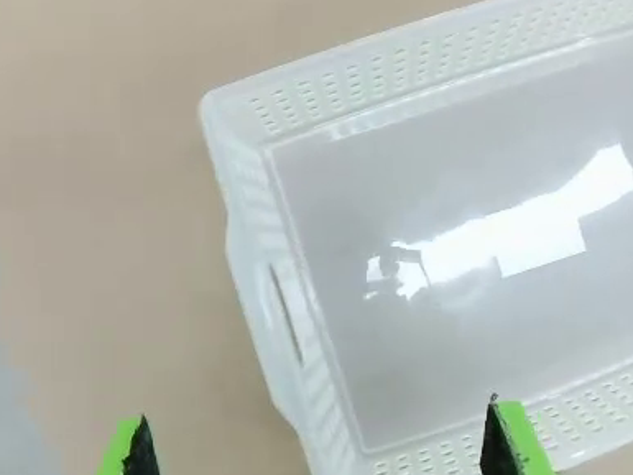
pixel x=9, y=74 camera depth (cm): 35.1
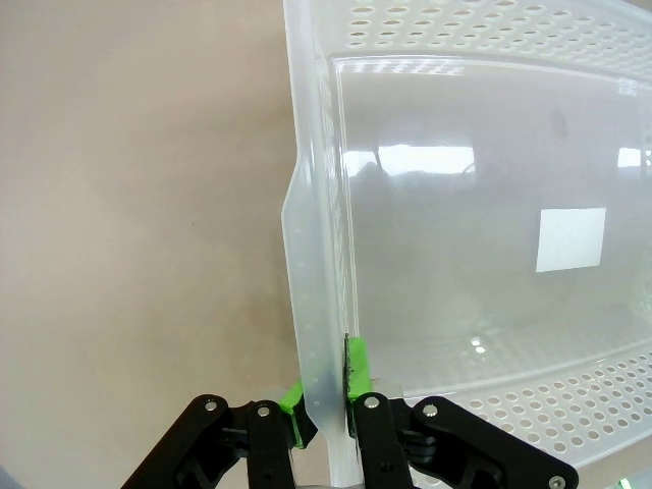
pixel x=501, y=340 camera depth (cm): 19.4
